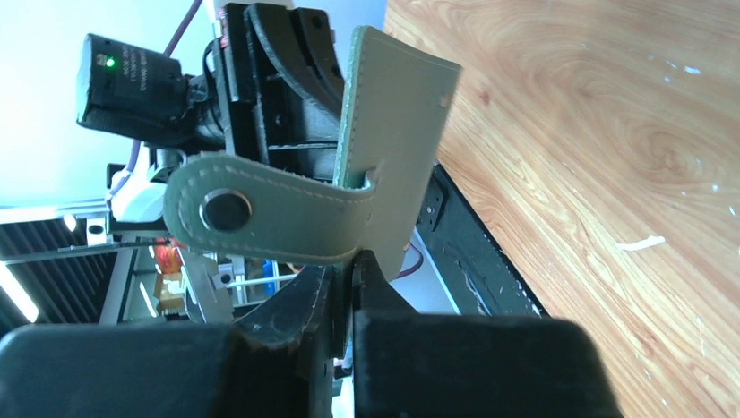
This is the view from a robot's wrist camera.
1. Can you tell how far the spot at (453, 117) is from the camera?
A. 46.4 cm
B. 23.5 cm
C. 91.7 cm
A
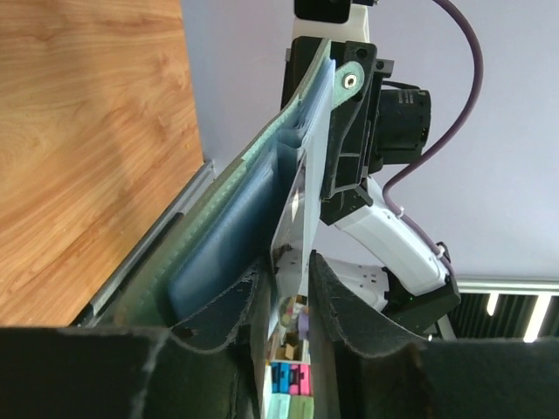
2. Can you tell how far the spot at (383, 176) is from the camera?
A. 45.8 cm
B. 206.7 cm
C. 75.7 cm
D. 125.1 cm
C
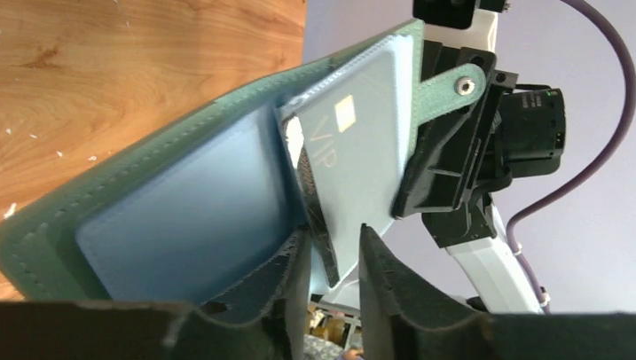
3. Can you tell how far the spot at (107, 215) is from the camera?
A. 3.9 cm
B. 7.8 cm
B
